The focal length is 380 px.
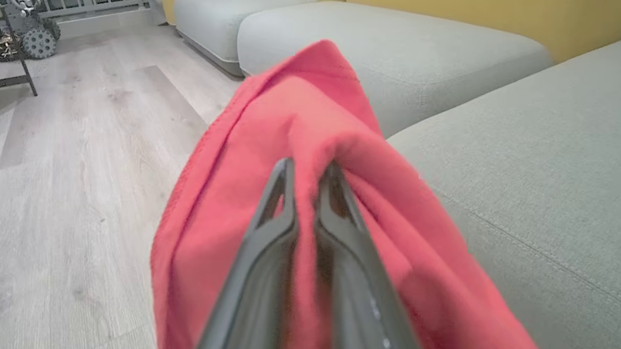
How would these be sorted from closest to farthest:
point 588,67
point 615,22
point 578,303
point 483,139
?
point 578,303, point 483,139, point 588,67, point 615,22

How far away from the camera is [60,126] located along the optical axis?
5.325ft

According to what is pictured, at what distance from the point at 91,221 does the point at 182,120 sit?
625mm

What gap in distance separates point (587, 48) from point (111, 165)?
5.125 feet

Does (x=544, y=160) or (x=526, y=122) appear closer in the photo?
(x=544, y=160)

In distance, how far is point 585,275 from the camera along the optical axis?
1.281 ft

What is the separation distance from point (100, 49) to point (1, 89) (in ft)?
2.655

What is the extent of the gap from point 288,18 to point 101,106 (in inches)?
40.01

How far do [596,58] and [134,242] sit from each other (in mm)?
1201

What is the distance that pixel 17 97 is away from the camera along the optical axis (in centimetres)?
197.3

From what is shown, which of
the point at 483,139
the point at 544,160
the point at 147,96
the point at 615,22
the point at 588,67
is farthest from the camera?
the point at 147,96

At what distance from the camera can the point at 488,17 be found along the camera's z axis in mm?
1227

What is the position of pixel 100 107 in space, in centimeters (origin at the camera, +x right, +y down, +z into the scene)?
(-99.7, -31.5, 176.2)

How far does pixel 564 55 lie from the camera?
1.057 m

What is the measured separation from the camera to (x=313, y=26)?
1.281 metres

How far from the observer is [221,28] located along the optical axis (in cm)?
182.2

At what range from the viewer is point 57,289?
2.868 feet

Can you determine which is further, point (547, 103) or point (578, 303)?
point (547, 103)

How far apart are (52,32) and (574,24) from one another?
3.414 meters

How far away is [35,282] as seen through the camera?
2.949ft

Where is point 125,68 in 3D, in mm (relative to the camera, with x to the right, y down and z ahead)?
(-1152, -657, 2284)

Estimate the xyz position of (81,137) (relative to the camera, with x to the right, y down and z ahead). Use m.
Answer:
(-0.926, -0.148, 1.519)

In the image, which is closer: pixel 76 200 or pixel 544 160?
pixel 544 160
